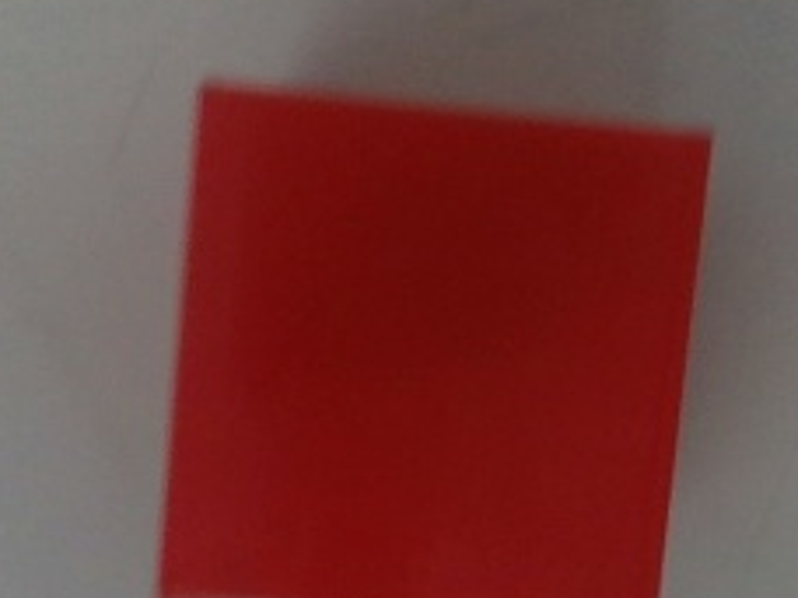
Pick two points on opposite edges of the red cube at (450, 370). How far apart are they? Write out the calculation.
Real span ≈ 5.0 cm
Opposite edges: (175, 346), (681, 391)
Span in the image = √((681 - 175)² + (391 - 346)²) = 508 px
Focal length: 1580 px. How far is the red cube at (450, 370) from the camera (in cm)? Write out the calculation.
Distance = focal length × real span / span in the image = 1580 × 5.0 / 508 = 15.6 cm
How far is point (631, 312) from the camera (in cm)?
15.5
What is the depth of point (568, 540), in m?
0.16
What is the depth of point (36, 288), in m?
0.20
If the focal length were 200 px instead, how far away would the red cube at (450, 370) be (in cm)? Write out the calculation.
Distance = focal length × real span / span in the image = 200 × 5.0 / 508 = 2.0 cm
